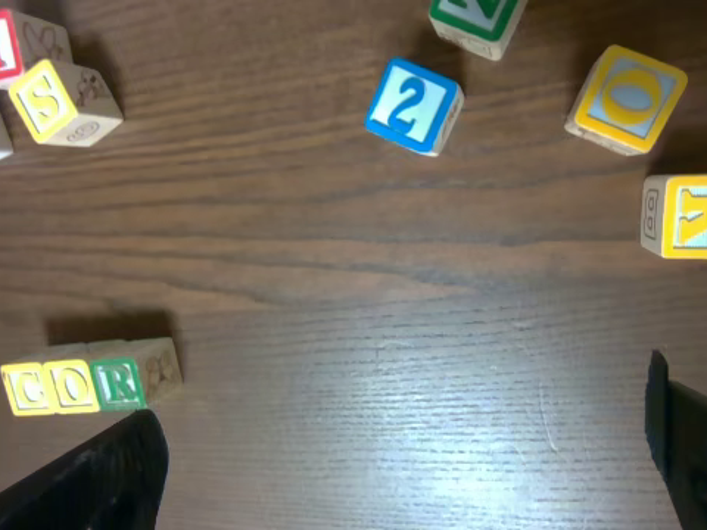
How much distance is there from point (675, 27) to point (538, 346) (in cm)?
14.5

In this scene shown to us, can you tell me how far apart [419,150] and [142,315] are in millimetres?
188

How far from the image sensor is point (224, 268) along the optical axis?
25.9cm

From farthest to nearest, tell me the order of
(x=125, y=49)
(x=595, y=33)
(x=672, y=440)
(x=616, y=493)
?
1. (x=125, y=49)
2. (x=616, y=493)
3. (x=595, y=33)
4. (x=672, y=440)

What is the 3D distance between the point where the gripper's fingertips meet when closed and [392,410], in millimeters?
157

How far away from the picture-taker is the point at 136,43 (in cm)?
25.1

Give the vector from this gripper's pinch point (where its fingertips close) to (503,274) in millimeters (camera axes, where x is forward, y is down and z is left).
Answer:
(122, -30, -62)

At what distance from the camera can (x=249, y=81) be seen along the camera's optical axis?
0.236 m

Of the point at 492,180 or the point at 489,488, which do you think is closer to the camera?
the point at 492,180

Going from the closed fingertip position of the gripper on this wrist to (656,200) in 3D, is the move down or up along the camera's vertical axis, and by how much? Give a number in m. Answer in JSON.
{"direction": "up", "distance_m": 0.059}

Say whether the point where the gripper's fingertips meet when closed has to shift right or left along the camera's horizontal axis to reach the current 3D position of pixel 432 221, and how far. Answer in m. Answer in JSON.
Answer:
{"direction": "right", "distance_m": 0.030}

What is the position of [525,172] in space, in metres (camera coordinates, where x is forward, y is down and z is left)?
(0.206, -0.041, -0.076)

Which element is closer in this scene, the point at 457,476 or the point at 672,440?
the point at 672,440

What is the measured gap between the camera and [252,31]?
23.1 centimetres

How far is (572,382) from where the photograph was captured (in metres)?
0.216

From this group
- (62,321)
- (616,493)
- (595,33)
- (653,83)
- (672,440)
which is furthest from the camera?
(62,321)

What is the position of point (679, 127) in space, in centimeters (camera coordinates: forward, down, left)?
(18.4, -5.7, -13.4)

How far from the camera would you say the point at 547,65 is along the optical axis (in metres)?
0.195

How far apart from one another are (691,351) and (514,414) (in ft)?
0.274

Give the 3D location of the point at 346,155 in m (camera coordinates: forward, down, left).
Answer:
(0.229, -0.052, 0.003)

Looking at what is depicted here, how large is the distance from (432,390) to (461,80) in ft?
0.485

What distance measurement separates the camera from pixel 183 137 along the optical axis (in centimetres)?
25.3

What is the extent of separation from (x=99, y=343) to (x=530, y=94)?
269 millimetres

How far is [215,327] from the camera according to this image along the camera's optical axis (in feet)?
0.879

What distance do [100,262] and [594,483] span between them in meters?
0.287

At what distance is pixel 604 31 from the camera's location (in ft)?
0.611
